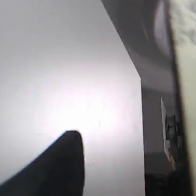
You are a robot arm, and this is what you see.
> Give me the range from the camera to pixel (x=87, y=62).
44.7cm
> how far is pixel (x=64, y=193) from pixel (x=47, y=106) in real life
22.7cm
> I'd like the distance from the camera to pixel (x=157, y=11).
167.1cm
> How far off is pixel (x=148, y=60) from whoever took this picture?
205.3cm
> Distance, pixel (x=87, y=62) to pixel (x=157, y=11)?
132.0cm
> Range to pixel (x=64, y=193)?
9.9cm
